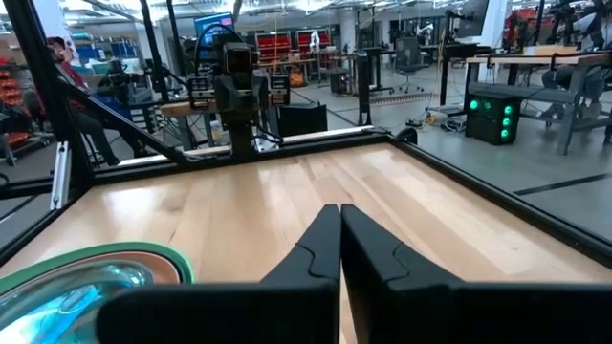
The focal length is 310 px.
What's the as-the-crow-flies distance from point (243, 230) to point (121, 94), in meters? Measured point to point, point (243, 230) and point (121, 94) are 2.242 m apart.
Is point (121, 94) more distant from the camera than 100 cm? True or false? True
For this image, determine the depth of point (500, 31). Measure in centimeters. The distance between the lens and point (500, 31) is 379.9 cm.
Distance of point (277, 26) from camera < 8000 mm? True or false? True
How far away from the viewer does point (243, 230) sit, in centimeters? The camera sees point (243, 230) at a depth of 46.2 cm.
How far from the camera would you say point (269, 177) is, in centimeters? Point (269, 177) is at a depth of 65.2 cm.
